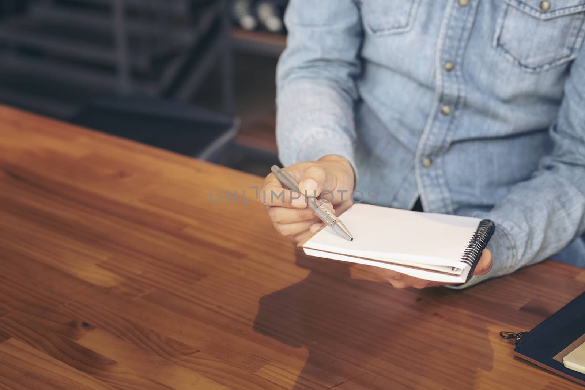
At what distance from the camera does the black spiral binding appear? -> Maybe 96.0cm.
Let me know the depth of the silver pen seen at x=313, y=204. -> 103.4cm or so.
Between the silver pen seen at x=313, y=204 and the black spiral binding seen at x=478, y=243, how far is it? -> About 19.3cm, straight-line.
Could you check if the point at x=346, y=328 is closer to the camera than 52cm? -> no
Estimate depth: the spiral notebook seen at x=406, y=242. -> 97.1cm or so.
